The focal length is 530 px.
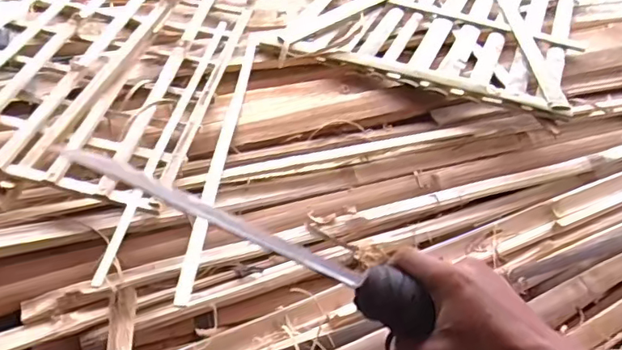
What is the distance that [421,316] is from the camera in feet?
1.269

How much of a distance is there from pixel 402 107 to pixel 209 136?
11.14 inches

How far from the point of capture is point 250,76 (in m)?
0.836

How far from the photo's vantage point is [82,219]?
25.39 inches

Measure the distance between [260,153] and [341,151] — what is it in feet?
0.382

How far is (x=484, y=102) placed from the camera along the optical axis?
2.498 feet

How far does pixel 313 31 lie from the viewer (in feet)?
2.928

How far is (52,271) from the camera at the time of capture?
63.7 centimetres

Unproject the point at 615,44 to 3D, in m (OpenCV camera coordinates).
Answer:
(0.535, -0.228, 0.899)

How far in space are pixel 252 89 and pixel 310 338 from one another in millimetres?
399

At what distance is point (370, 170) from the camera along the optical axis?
2.402 ft

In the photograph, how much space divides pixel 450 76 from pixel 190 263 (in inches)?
18.12

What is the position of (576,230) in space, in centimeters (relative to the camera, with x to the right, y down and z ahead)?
(35.8, 7.5, 70.5)

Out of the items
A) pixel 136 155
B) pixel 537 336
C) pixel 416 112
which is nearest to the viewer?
pixel 537 336

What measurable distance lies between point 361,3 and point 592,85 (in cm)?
42.0

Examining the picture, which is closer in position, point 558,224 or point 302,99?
point 558,224

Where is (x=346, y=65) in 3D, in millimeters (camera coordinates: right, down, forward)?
(56, -170, 819)

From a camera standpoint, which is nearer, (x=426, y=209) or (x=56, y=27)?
(x=426, y=209)

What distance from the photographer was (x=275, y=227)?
0.677m

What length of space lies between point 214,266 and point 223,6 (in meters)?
0.484

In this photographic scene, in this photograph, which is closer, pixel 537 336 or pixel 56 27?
pixel 537 336

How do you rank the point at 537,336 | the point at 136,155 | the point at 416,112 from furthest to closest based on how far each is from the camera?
the point at 416,112 → the point at 136,155 → the point at 537,336

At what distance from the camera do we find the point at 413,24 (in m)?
0.910
